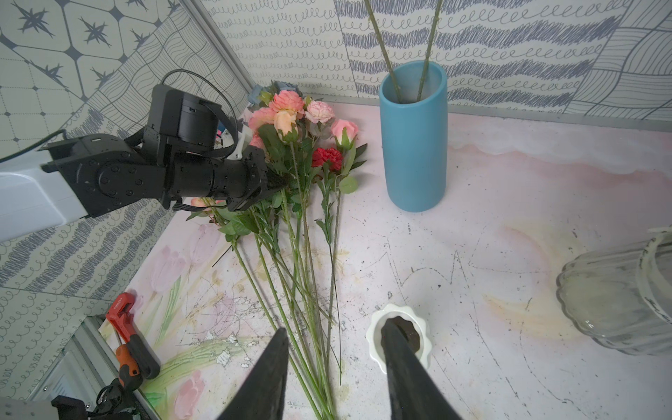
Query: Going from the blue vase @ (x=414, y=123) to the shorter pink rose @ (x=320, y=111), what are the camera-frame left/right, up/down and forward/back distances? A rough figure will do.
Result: Left: 11 cm / up: 10 cm / forward: 23 cm.
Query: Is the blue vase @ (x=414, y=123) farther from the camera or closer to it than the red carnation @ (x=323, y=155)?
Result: Closer.
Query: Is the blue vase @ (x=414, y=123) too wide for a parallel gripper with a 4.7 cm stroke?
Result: Yes.
